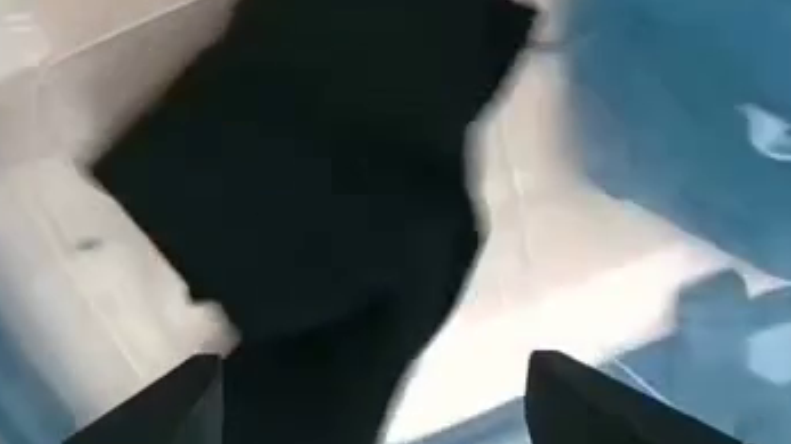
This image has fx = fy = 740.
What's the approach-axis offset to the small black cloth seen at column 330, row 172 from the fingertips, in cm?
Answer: 11.0 cm
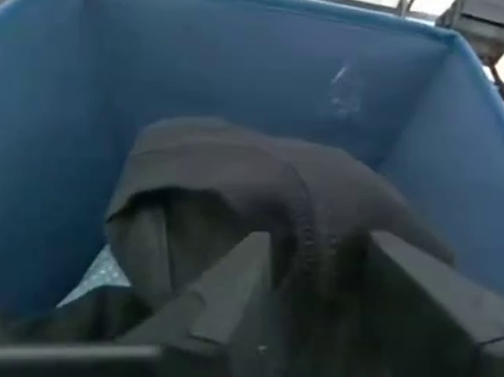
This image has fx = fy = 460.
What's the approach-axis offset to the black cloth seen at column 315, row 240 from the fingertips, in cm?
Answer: 0.6 cm
